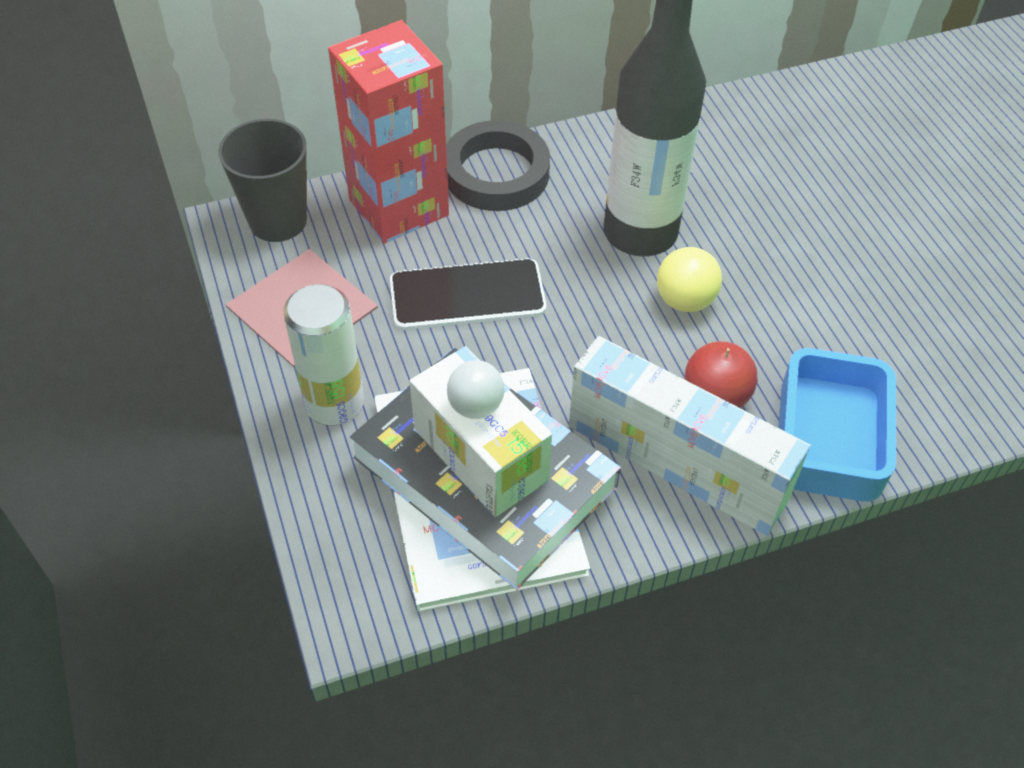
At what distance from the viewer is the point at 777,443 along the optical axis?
0.904 metres

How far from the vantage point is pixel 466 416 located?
865mm

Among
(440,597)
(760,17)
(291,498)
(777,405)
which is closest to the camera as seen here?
(440,597)

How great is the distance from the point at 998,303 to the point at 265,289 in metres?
0.702

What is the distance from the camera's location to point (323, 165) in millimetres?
1418

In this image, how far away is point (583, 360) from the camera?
950 millimetres

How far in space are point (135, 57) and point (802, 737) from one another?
1.161 metres

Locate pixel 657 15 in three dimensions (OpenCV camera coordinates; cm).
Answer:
(12.0, -30.3, 95.1)

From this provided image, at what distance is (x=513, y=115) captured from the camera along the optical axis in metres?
1.462

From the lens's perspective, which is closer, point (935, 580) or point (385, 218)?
point (385, 218)

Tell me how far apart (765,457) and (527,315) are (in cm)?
29.1

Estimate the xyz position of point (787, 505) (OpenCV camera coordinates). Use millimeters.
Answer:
(232, 102, 974)

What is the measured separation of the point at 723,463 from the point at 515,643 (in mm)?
751

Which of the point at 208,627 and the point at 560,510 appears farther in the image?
the point at 208,627

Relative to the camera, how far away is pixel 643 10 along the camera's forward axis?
140.2 centimetres

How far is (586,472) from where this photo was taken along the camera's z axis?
36.89 inches

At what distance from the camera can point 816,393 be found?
1040 mm

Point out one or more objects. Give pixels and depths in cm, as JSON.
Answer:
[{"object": "ball", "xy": [475, 389], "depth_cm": 85.0}]
